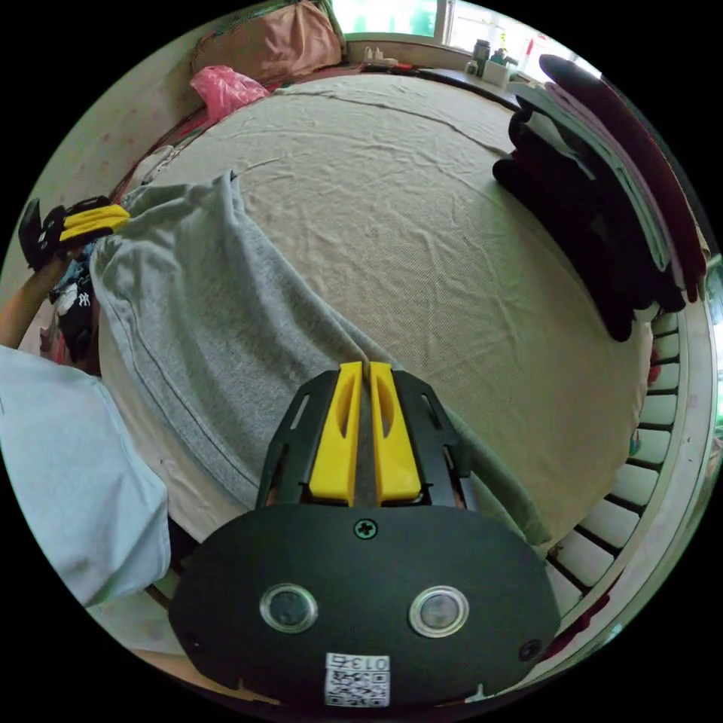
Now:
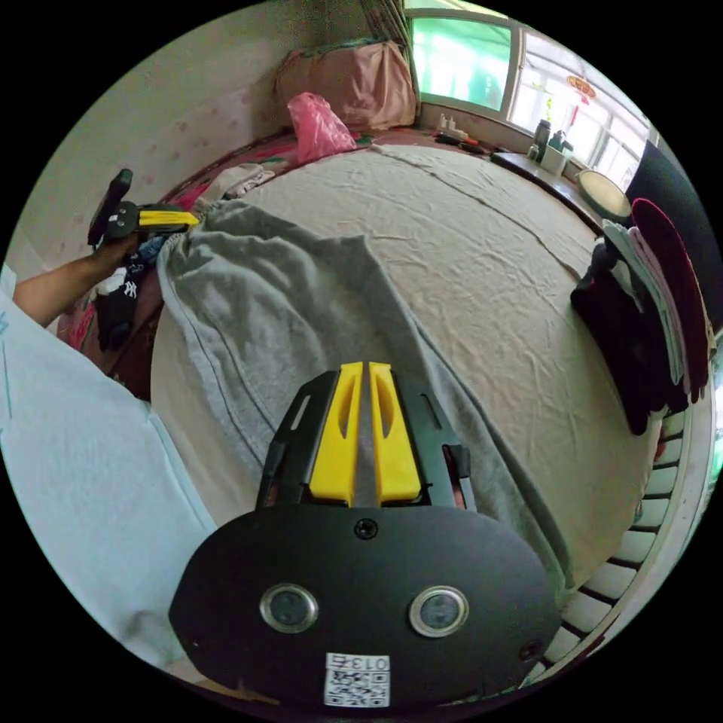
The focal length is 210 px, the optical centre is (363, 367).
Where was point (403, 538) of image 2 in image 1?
on the gripper
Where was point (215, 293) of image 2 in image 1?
[124, 270]
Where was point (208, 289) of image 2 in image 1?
[119, 269]
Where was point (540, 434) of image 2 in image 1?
[445, 325]
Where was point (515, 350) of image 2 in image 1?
[398, 229]
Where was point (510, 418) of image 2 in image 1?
[391, 306]
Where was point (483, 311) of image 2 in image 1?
[355, 198]
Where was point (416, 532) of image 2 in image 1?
on the gripper
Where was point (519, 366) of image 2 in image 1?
[403, 245]
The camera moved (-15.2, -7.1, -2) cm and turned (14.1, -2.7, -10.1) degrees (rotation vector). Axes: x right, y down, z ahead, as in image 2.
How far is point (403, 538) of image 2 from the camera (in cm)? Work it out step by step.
In image 1: it moves with the camera, so can't triangulate
Depth by eye ≈ 4.2 cm
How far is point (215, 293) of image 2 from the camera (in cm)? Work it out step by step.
In image 1: (124, 270)
Lens distortion: too large to triangulate
Depth by eye ≈ 29.0 cm
